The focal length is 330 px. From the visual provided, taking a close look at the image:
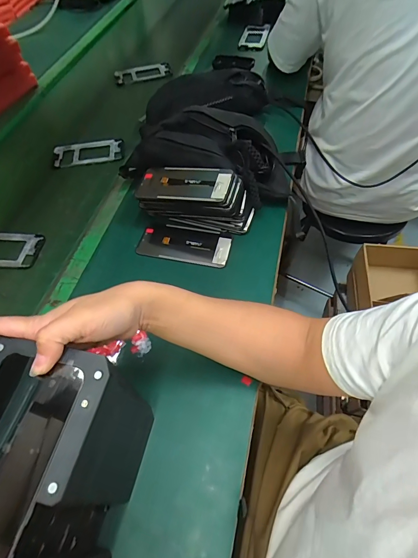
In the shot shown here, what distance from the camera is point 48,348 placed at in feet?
0.84

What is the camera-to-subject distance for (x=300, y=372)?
1.256 feet

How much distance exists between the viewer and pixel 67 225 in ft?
2.06

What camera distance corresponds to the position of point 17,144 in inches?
29.26

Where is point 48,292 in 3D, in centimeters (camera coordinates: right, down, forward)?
(-25.6, 2.2, 52.0)

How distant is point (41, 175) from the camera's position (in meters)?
0.71

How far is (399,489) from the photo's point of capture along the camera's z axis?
0.22 m

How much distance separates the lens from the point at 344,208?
36.87 inches

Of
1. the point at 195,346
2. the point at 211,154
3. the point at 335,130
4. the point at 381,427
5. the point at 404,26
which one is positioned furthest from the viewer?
the point at 335,130

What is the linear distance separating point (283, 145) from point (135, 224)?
53.5 cm

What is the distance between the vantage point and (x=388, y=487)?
22.7 centimetres

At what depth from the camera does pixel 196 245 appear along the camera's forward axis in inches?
21.90

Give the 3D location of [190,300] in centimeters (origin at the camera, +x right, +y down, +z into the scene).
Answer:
(-2.0, 2.3, 34.8)

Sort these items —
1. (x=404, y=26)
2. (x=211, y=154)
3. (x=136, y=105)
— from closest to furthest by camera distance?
(x=211, y=154), (x=404, y=26), (x=136, y=105)

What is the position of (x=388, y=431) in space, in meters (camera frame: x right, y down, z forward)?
(0.140, 0.119, 0.255)

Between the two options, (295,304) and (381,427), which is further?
(295,304)

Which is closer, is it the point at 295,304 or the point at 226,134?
the point at 226,134

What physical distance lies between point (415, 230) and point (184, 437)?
1.58 m

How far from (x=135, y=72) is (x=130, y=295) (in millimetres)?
867

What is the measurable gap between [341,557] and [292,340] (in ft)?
0.64

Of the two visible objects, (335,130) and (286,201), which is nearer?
(286,201)

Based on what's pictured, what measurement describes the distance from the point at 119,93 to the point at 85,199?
442 mm

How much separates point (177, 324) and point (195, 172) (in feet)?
0.98
